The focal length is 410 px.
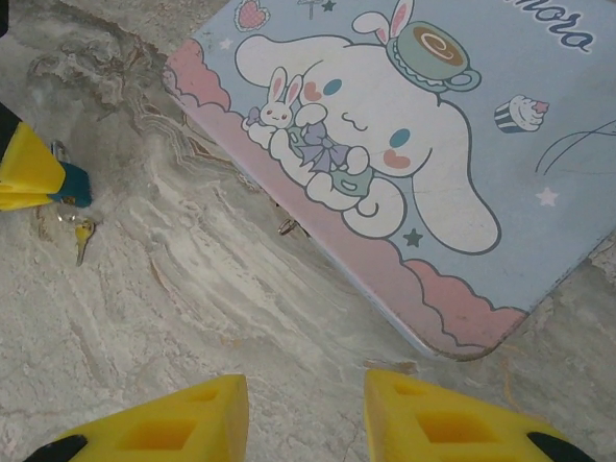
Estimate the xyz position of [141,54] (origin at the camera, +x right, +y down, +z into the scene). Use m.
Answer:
(-0.121, -0.128, 0.294)

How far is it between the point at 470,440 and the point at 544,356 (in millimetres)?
129

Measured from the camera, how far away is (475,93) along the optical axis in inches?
5.55

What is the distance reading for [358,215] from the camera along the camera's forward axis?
0.447 ft

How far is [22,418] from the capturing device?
219 millimetres

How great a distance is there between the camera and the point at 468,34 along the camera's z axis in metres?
0.15

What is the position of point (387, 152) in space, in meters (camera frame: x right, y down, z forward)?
(0.027, -0.027, 0.142)

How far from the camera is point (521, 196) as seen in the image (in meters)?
0.13

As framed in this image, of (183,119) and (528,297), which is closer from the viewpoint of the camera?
(528,297)

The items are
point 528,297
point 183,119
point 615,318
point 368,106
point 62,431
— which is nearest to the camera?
point 528,297

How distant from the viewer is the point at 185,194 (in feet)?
0.80

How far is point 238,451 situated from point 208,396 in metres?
0.01

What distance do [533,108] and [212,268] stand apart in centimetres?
16.7

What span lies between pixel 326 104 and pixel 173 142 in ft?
0.47

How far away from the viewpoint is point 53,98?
0.30 meters

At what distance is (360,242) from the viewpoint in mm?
133

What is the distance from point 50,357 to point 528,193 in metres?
0.25

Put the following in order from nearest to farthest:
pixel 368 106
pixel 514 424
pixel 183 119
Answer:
pixel 514 424
pixel 368 106
pixel 183 119

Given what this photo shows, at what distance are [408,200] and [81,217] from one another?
21.6cm

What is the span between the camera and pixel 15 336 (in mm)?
238

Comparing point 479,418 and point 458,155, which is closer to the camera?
point 479,418

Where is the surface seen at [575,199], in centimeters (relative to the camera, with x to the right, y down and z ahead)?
(8.0, -0.9, 12.1)

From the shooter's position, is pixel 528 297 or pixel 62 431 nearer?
pixel 528 297
